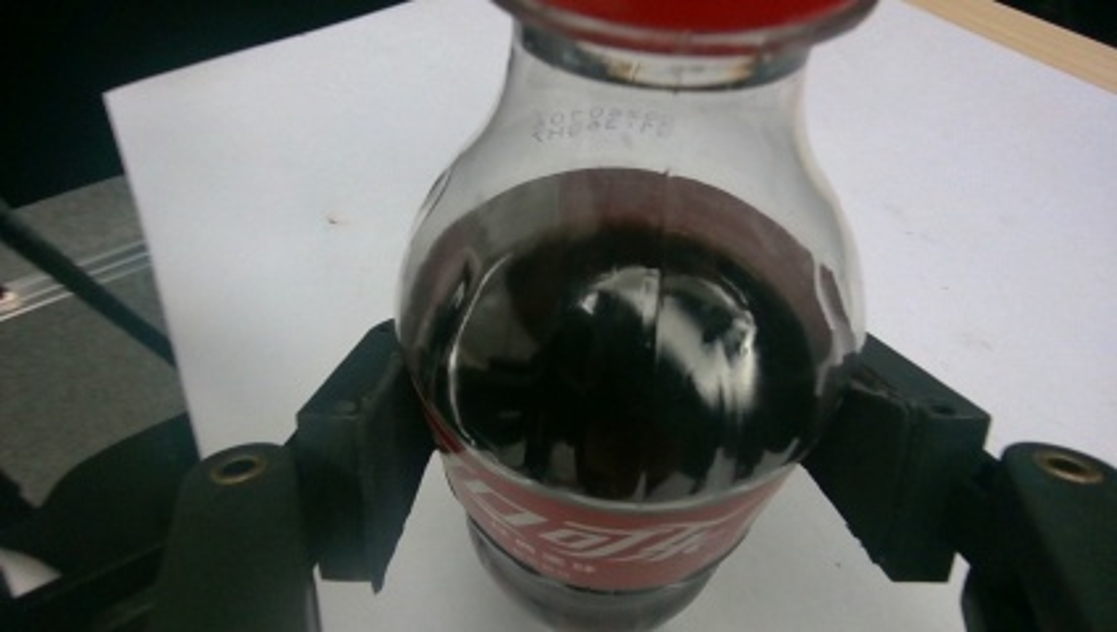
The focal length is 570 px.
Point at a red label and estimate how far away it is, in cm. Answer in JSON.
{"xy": [594, 546], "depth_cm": 8.1}
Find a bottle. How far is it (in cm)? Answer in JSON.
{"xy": [630, 327], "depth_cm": 6.8}
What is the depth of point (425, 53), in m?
0.38
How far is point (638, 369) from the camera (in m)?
0.07
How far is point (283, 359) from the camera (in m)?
0.24
